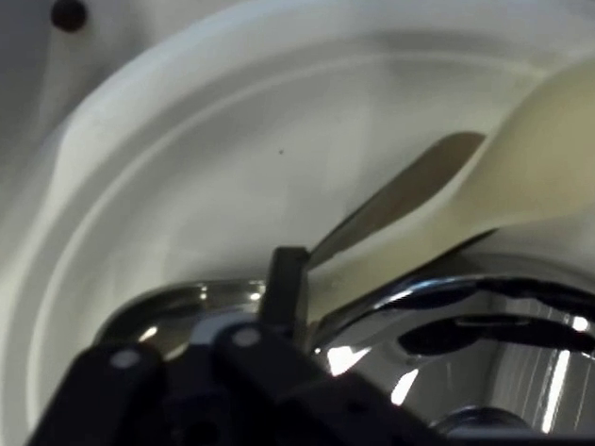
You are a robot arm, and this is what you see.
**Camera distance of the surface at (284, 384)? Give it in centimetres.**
It's about 10.2 cm away.

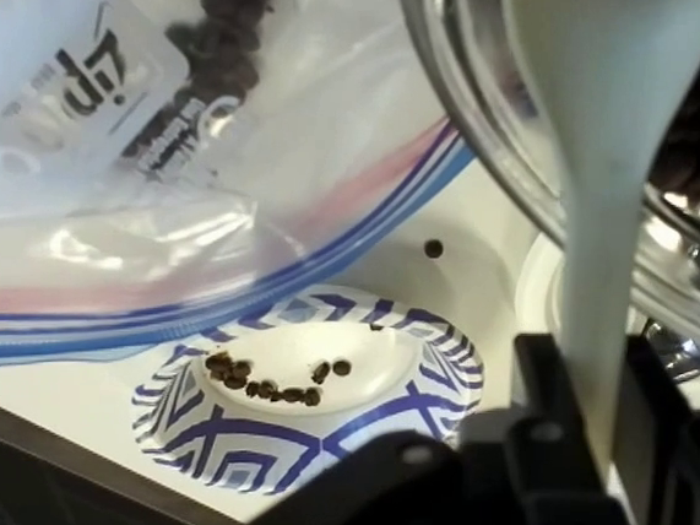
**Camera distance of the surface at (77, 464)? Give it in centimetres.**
It's about 228.5 cm away.

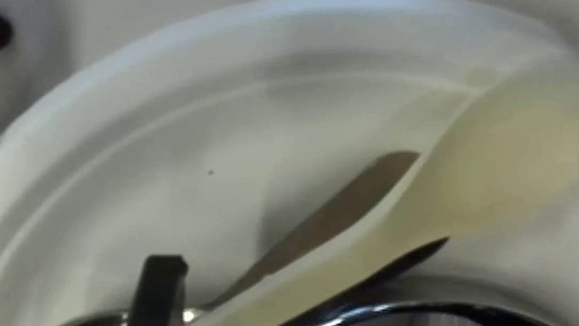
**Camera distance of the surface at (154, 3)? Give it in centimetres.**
It's about 17.6 cm away.

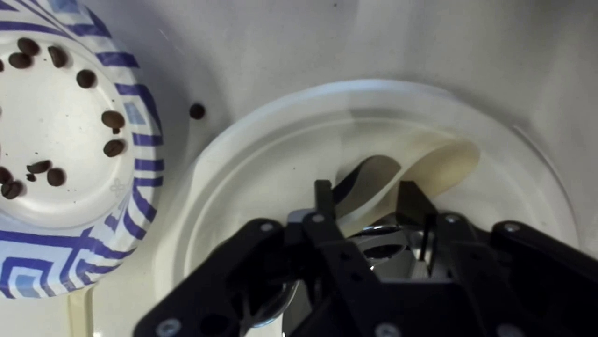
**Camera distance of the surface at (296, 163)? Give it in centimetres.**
It's about 17.3 cm away.

